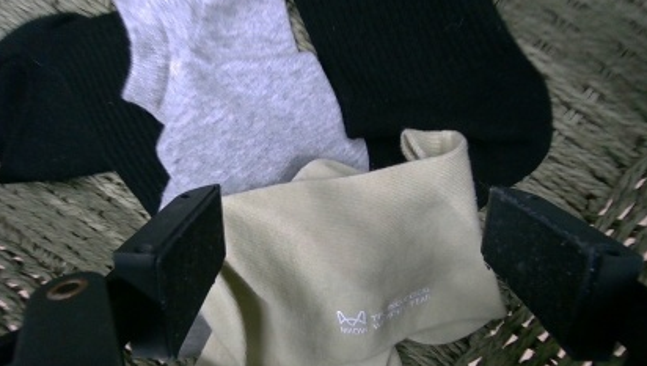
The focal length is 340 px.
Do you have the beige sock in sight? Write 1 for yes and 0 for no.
1
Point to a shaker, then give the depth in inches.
The camera can't see the shaker from here.
